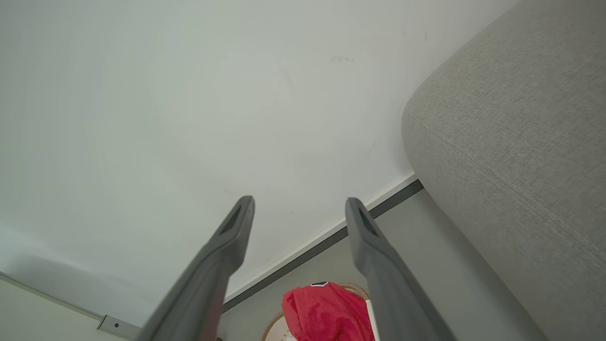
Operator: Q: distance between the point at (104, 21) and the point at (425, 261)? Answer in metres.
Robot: Roughly 0.832 m.
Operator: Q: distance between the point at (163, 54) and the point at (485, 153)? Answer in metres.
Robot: Roughly 0.564 m.
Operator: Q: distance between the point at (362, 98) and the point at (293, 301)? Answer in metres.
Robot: Roughly 0.467 m.
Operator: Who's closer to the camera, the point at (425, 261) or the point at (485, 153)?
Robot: It's the point at (485, 153).
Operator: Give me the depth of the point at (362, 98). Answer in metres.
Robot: 0.522 m.
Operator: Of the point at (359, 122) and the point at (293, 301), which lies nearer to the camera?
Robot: Pretty sure it's the point at (293, 301).
